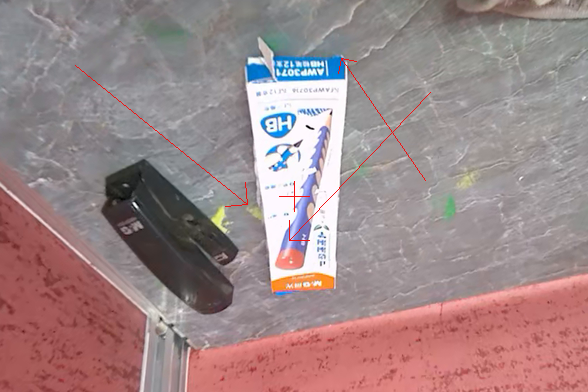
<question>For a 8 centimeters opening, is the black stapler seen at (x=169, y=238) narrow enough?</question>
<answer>Yep.</answer>
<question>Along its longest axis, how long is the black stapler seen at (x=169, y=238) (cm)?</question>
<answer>11 centimeters.</answer>
